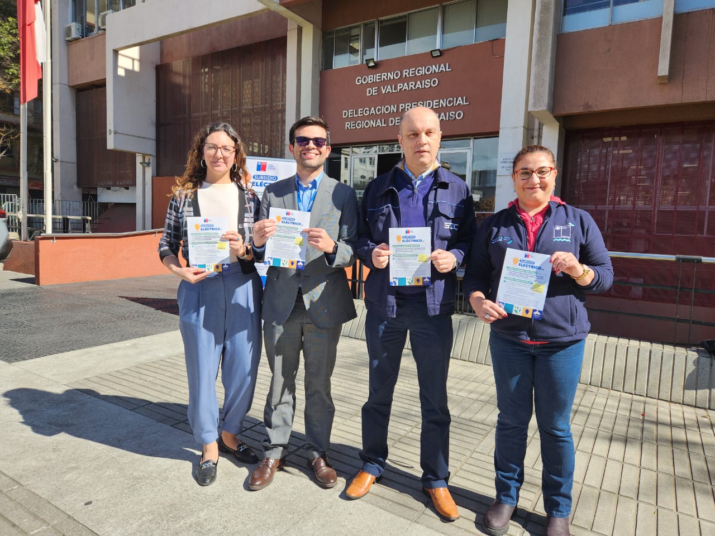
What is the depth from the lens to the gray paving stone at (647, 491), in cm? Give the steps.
Opposite edges: (648, 469), (651, 513)
True size across the view ≈ 28.4 cm
Size in pixels = √((651 - 648)² + (513 - 469)²) = 44 px
Focal length ≈ 460 px
Distance from the camera = focal length × true size / size in pixels = 460 × 28.4 / 44 = 296.9 cm
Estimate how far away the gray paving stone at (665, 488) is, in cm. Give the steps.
Opposite edges: (665, 473), (664, 507)
True size across the view ≈ 22.0 cm
Size in pixels = √((665 - 664)² + (507 - 473)²) = 34 px
Distance from the camera = focal length × true size / size in pixels = 460 × 22.0 / 34 = 297.6 cm
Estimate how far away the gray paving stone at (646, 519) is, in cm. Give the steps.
Opposite edges: (644, 503), (644, 535)
True size across the view ≈ 18.8 cm
Size in pixels = 535 - 503 = 32 px
Distance from the camera = focal length × true size / size in pixels = 460 × 18.8 / 32 = 270.2 cm
